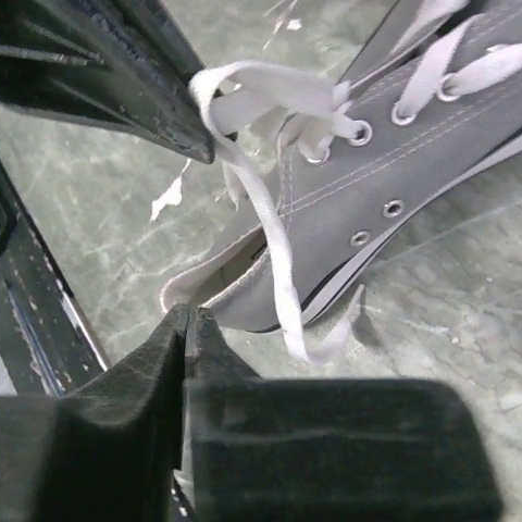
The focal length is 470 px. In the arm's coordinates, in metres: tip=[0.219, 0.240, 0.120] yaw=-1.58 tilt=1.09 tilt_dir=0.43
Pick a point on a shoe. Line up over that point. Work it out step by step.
Shoe: at (477, 75)
Spot straight below the gripper: (322, 308)
Gap right in the picture ≈ 0.072 m
Gap up in the picture ≈ 0.079 m
Picture right, in the arm's axes = (cos(yaw), sin(yaw)) = (cos(-1.58), sin(-1.58)) = (-0.009, -1.000)
Picture up, in the arm's axes = (-sin(yaw), cos(yaw)) = (1.000, -0.009)
Move = gap right × picture right + gap up × picture up = 0.072 × (-0.009, -1.000) + 0.079 × (1.000, -0.009) = (0.078, -0.073) m
New position = tip + move = (0.219, 0.240) + (0.078, -0.073) = (0.297, 0.167) m
Length of the move = √(0.078² + (-0.073)²) = 0.107 m
Lined up to begin with (within 0.02 m)? 0.107 ≥ 0.02, so no
